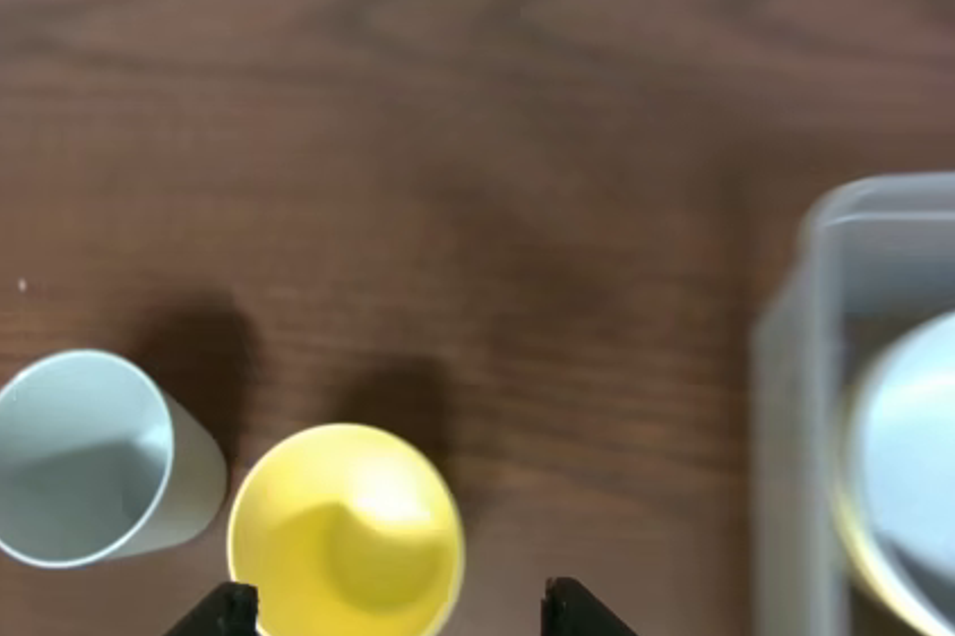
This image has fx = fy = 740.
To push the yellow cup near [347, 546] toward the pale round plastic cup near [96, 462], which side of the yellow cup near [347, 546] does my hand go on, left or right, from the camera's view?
right
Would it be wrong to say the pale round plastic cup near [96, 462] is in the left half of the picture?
no
